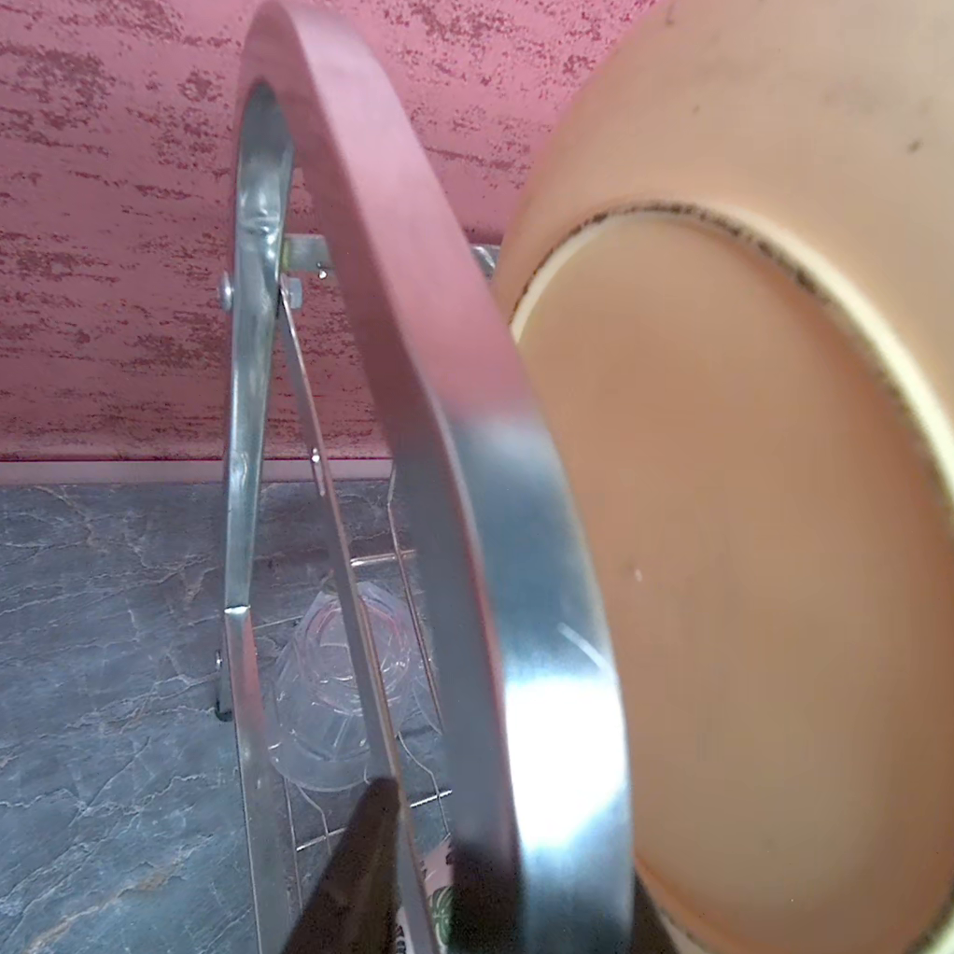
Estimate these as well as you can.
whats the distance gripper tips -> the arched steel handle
The distance from the fingertips to the arched steel handle is 4.2 cm.

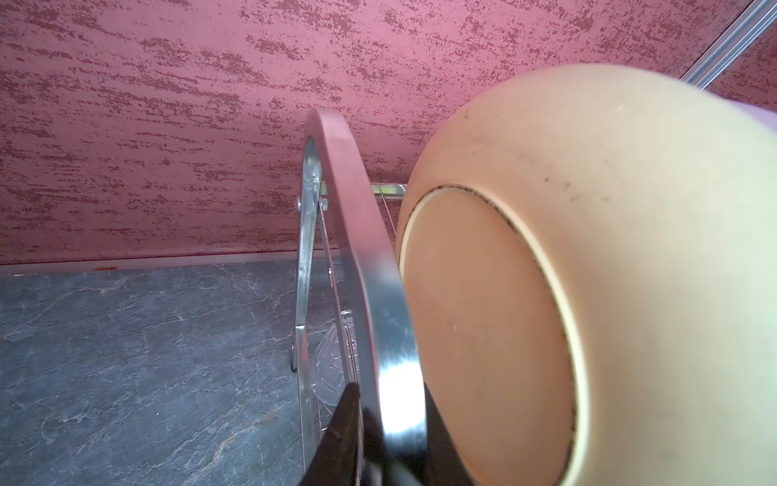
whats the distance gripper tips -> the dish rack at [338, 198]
The distance from the fingertips to the dish rack is 6.6 cm.

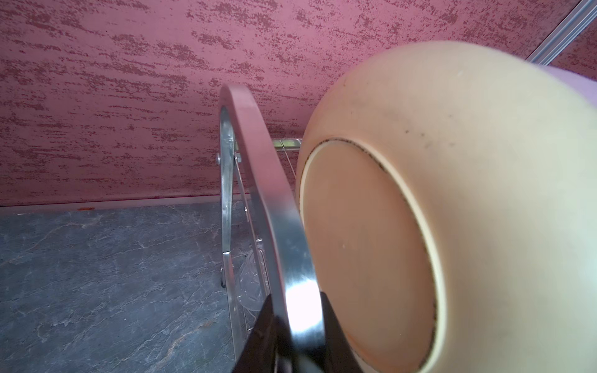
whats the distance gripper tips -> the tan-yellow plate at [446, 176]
The distance from the fingertips to the tan-yellow plate is 7.7 cm.

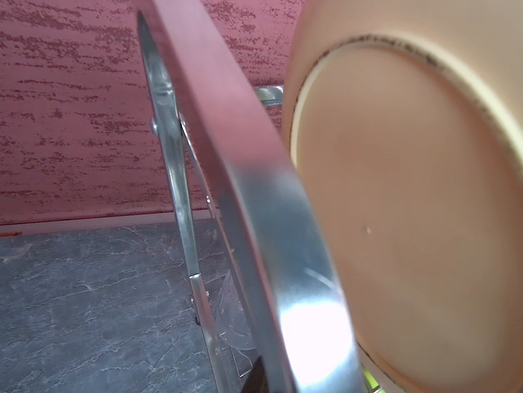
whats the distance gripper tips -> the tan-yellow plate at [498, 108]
The distance from the fingertips to the tan-yellow plate is 8.8 cm.

